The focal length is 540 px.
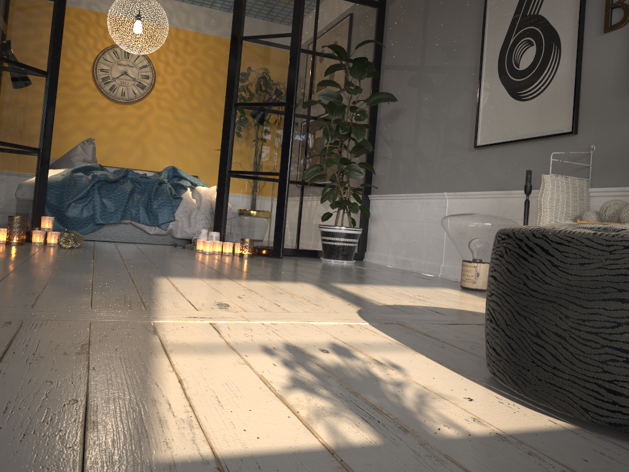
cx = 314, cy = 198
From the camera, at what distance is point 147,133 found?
6.79 m

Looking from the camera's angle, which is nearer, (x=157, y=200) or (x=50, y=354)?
(x=50, y=354)

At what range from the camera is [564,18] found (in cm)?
299

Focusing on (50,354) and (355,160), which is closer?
(50,354)

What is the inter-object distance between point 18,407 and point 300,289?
1.71m

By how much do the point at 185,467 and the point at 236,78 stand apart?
405 centimetres

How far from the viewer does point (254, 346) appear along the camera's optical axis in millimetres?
1313

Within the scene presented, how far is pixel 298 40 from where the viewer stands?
4247mm

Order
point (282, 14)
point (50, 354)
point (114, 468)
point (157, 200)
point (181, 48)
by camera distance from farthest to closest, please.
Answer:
point (181, 48)
point (157, 200)
point (282, 14)
point (50, 354)
point (114, 468)

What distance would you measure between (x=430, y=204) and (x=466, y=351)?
2656 mm

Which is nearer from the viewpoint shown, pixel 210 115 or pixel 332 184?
pixel 332 184

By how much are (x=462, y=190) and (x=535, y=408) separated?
280 centimetres

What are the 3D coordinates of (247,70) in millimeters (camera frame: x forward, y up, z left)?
(4431, 1047, 548)

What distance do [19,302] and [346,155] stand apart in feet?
11.6

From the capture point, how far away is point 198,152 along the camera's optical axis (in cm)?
702

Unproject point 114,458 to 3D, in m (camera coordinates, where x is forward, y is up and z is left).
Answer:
(0.67, -0.32, 0.25)

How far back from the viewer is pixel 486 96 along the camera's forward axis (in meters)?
3.54

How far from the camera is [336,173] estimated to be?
428 centimetres

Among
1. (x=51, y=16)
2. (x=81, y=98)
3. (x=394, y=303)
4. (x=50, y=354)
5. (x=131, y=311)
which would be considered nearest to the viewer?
(x=50, y=354)

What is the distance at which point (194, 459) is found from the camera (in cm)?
69

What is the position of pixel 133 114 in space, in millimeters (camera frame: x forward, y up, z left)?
(6732, 1050, 2241)

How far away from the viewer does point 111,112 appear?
261 inches

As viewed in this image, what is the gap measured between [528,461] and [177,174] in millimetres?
4757
